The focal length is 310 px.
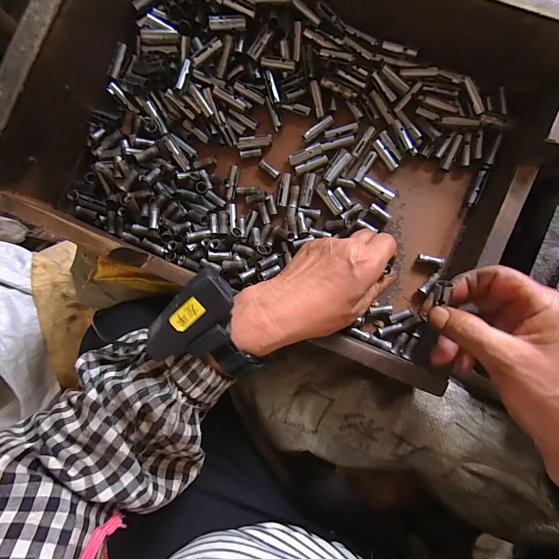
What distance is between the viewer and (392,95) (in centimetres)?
33.5

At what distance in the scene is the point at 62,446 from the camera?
0.23 metres

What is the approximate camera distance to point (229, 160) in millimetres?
352

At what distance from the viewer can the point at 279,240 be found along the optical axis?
1.112 ft

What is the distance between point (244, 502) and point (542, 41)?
0.52 meters

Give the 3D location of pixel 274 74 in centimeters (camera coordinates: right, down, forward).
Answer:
(-0.6, -22.3, 33.7)

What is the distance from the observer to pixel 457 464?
30.5 cm

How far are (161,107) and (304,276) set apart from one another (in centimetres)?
26.5

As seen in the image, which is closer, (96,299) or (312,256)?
(312,256)

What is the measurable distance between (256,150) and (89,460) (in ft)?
1.06

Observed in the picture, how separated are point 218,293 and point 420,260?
0.753 ft

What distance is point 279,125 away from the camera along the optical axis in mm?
343

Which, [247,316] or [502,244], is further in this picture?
[502,244]

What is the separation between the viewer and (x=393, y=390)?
330mm

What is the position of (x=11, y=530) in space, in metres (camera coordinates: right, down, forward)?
(-0.158, 0.148, 0.183)

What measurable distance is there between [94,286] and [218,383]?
0.27 meters

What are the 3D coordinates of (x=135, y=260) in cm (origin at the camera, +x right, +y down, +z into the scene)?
(-13.7, -1.8, 29.6)

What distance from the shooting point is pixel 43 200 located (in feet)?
1.09

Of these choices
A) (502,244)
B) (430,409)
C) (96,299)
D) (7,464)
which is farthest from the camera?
(96,299)

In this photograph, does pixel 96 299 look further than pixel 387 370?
Yes

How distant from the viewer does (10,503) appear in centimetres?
19.3

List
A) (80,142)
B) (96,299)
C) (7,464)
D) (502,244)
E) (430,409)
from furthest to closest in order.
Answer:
(96,299) > (80,142) > (430,409) > (502,244) > (7,464)

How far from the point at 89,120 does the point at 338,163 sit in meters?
0.28
